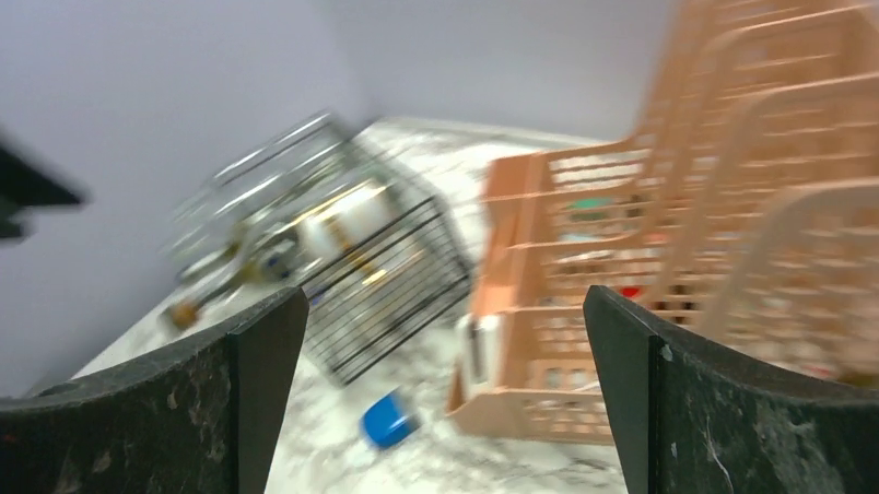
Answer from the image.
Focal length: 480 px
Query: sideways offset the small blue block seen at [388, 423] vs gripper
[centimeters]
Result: left by 6.8 cm
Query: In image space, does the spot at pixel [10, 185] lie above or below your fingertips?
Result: above
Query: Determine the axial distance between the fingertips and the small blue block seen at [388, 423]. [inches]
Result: 2.9 in
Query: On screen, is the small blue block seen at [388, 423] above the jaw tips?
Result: no
